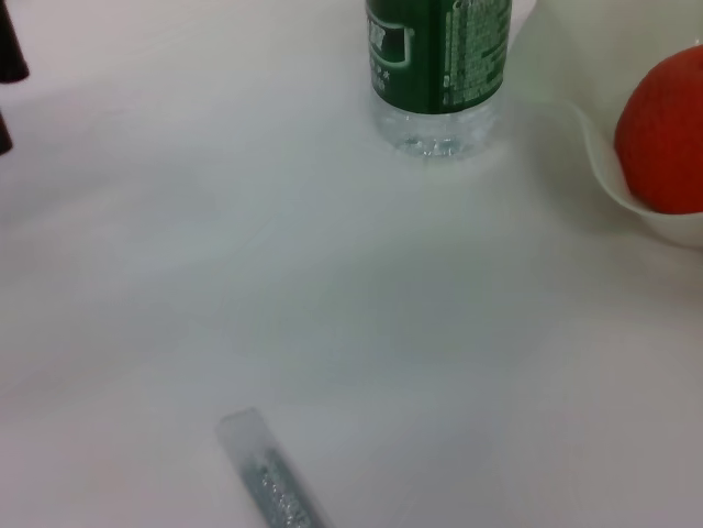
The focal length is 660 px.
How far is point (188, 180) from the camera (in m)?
0.308
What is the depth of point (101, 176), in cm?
31.5
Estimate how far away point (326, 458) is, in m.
0.214
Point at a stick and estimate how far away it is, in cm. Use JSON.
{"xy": [272, 482], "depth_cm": 20.2}
